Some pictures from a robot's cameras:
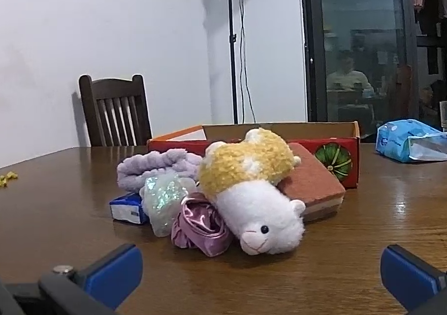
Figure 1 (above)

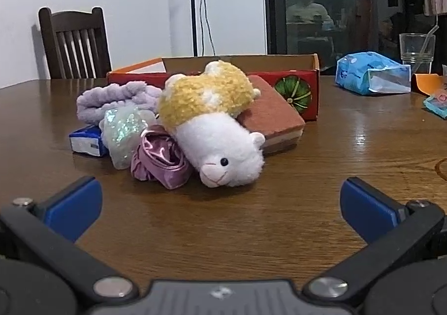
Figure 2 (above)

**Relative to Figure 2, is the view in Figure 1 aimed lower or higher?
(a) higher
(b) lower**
(a)

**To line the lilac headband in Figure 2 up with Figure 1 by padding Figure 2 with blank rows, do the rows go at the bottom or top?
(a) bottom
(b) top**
(b)

